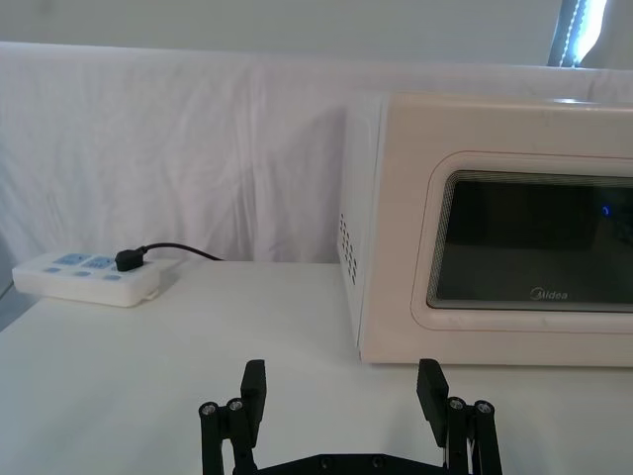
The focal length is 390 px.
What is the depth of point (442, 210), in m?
0.322
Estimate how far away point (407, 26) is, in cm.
77.2
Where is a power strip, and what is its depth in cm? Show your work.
Location: (86, 279)
Endpoints: (12, 274), (161, 284)
Apparent size = sqrt((161 - 12)**2 + (284 - 274)**2) = 149 px
Real size ~ 17.9 cm
Depth = focal length * real size / apparent size = 390 * 17.9 / 149 = 46.9 cm
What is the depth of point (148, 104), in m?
0.598
